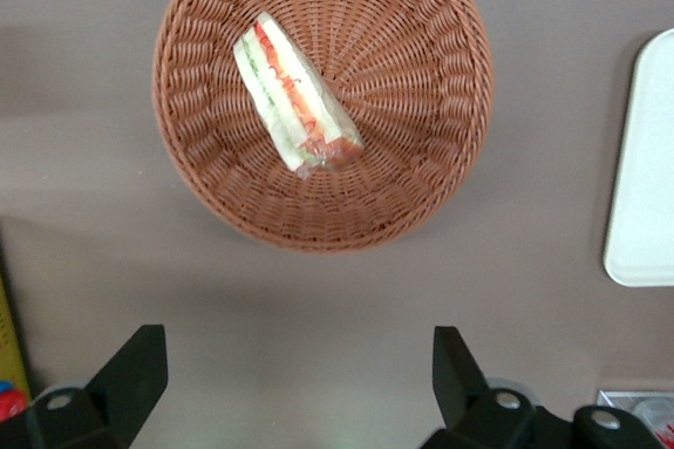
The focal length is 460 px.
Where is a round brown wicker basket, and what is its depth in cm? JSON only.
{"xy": [428, 135], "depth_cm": 43.9}
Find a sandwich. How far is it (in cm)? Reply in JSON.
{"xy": [297, 99], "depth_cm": 34.4}
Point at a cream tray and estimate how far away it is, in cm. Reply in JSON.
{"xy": [662, 156], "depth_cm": 45.2}
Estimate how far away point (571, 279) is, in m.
0.500
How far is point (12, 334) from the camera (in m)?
0.520
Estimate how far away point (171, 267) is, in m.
0.509
